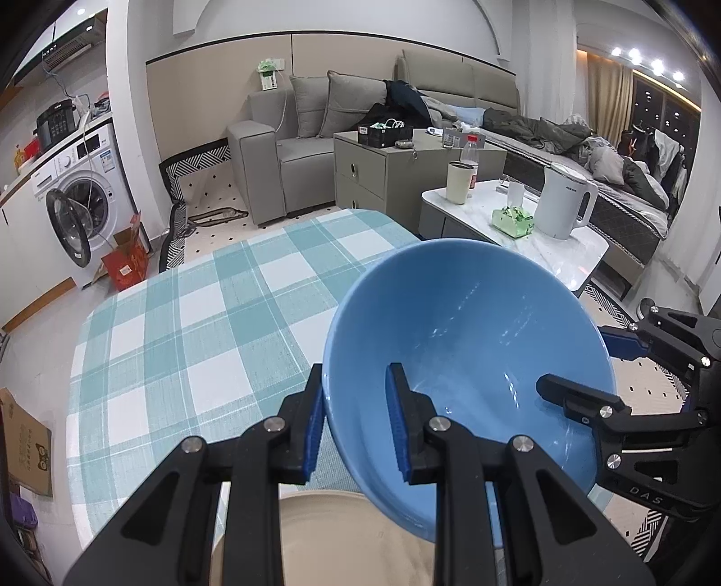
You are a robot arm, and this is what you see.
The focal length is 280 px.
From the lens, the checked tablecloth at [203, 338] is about 34.0 cm away.
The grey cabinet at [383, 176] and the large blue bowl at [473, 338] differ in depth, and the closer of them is the large blue bowl.
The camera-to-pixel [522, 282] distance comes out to 16.4 cm.
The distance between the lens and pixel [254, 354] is 32.4 cm.
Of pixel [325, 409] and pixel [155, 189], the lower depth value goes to pixel [325, 409].
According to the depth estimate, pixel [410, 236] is 51.8 cm from the camera.
